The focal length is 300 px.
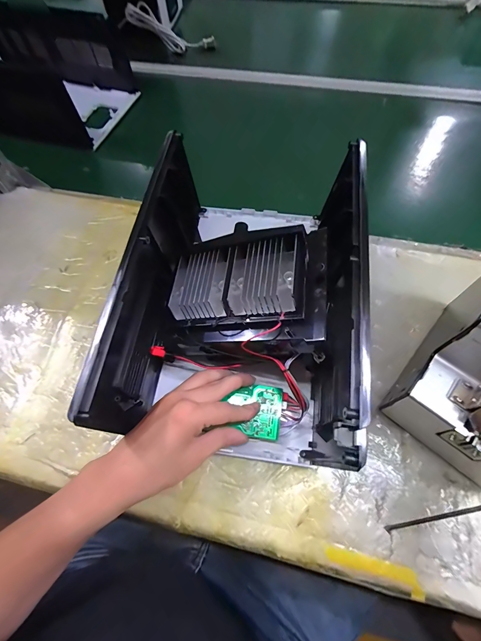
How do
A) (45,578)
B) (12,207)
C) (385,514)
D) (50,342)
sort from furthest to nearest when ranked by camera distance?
1. (12,207)
2. (50,342)
3. (385,514)
4. (45,578)

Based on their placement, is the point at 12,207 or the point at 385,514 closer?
the point at 385,514

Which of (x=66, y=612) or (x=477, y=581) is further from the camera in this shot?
(x=66, y=612)

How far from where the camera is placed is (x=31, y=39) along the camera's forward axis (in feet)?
1.888

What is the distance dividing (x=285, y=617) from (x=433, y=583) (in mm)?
227

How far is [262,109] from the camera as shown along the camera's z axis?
2.160 ft

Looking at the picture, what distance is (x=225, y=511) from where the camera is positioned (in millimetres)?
306

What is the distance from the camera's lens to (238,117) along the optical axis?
0.666 metres

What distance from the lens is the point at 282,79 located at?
62.7cm

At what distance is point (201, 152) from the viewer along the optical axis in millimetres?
706

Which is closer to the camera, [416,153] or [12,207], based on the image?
[12,207]

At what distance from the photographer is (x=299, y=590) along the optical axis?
0.415 meters

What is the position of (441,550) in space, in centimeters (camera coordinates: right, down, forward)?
(19.3, 22.1, 28.9)

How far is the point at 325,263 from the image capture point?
0.292 meters

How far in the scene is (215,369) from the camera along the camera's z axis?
33.5cm

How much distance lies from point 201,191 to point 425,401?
27.08 inches

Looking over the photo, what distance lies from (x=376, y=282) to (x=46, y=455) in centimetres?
45.5

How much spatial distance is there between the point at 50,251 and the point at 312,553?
514 mm

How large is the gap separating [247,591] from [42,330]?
1.477 feet

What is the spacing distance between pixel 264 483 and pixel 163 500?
0.106 metres

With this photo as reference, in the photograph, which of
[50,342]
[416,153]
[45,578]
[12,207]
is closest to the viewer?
[45,578]

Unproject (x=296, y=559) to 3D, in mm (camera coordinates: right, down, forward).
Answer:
(54, 231, 292)

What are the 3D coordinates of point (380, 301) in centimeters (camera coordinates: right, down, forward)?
(18.8, -2.5, 40.4)
